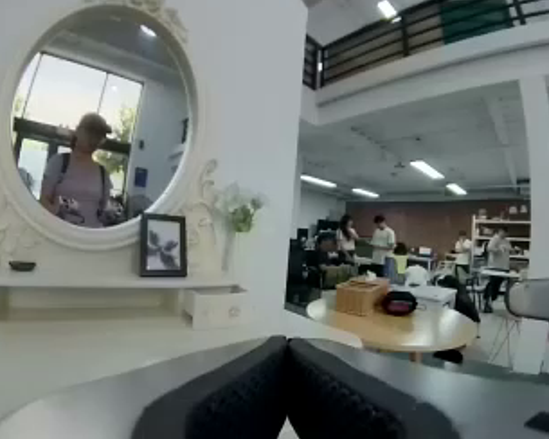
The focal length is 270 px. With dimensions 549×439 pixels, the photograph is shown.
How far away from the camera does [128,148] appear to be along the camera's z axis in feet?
2.085

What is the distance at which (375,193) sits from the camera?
529.5 centimetres

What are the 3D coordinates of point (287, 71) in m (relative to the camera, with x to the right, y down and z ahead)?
(0.048, -0.597, 1.001)

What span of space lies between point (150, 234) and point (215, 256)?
21.7 cm

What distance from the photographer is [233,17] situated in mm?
786

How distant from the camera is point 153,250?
611mm

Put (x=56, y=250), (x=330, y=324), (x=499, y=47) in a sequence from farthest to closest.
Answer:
(x=499, y=47) → (x=330, y=324) → (x=56, y=250)

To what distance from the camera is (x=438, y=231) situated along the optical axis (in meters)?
5.479

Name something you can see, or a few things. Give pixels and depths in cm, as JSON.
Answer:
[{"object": "drawer", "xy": [213, 306], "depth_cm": 56.3}]

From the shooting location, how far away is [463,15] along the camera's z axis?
7.437 ft

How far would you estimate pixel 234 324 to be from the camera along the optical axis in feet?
1.934

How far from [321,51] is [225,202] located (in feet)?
12.360

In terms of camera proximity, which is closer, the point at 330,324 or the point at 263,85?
the point at 330,324

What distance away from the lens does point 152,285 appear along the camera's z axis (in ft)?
1.792

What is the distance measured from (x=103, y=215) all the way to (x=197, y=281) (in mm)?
276

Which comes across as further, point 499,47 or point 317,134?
point 317,134

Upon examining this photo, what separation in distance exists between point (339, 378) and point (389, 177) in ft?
17.823

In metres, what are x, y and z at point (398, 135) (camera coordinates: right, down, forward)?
(1.907, -1.280, 3.826)
